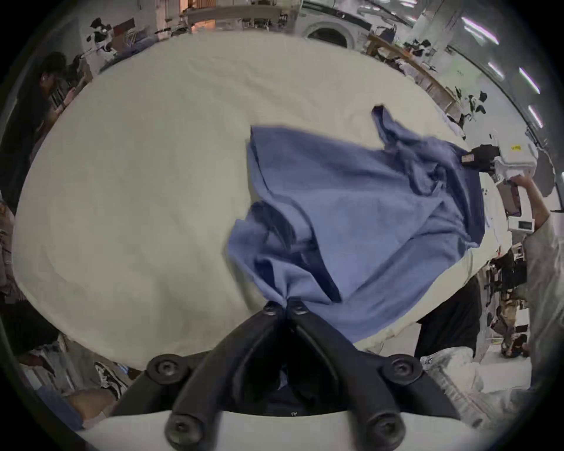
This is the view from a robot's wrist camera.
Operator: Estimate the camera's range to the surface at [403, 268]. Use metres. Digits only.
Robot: 0.193
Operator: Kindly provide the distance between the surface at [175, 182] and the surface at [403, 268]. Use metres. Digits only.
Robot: 0.308
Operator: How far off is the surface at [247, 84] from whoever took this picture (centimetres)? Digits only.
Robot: 22.2
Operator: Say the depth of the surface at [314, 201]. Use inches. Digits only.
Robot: 6.0
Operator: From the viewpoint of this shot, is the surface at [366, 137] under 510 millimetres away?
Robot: Yes
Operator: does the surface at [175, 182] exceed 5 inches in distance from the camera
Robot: Yes
